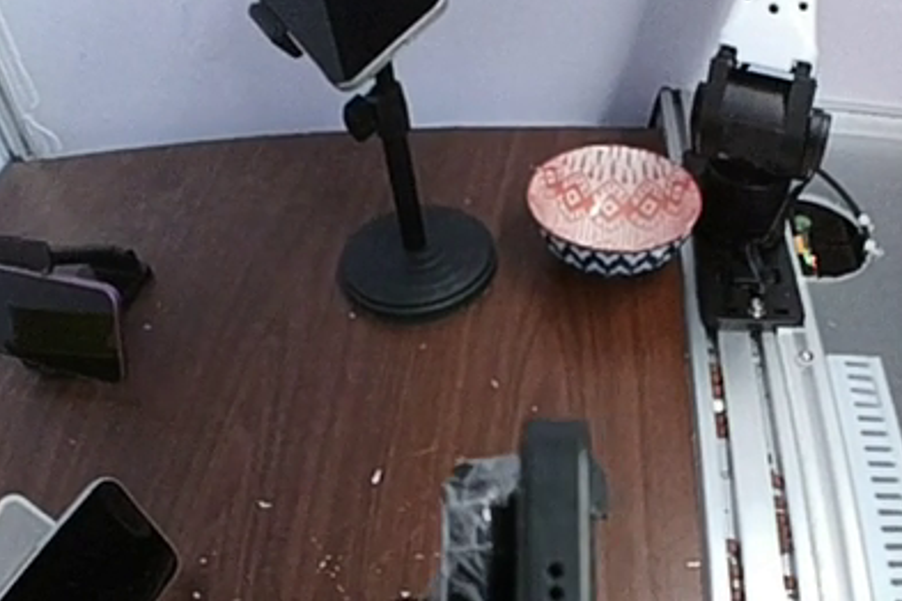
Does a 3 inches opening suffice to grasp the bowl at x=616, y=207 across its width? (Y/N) N
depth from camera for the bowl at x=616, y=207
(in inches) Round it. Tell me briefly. It's about 22 inches away.
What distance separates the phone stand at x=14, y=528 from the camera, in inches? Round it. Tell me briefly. Depth: 12 inches.
